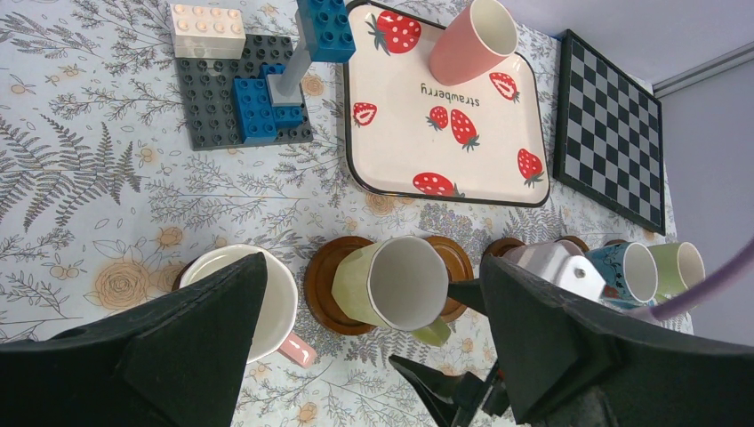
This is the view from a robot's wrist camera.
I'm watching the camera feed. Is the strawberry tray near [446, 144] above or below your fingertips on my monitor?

above

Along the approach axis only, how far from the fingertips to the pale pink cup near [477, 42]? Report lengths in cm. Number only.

37.8

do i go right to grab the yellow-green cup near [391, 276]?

yep

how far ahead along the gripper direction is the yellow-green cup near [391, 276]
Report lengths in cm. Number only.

12.7

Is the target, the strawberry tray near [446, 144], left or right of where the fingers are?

right

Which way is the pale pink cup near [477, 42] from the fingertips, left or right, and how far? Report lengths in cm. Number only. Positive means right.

12.2

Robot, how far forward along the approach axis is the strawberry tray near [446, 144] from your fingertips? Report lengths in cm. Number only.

34.6

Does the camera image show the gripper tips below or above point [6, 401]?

above

